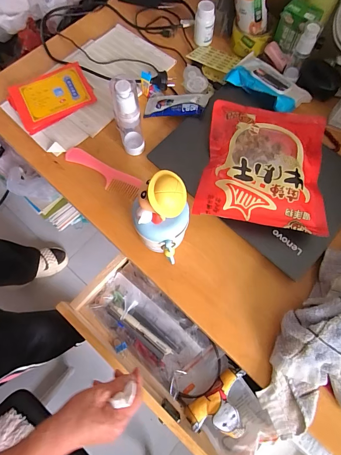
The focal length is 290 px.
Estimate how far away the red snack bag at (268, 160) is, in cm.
50.7
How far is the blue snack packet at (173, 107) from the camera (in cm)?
57.1
